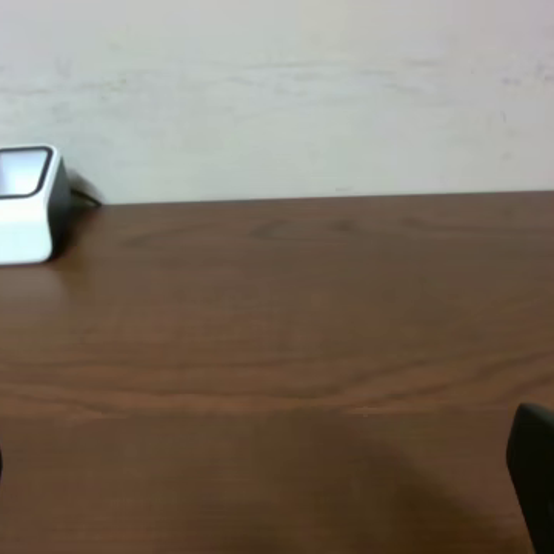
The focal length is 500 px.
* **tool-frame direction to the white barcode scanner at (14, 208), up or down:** down
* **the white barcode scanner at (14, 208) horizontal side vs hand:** left
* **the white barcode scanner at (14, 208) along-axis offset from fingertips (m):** 0.383
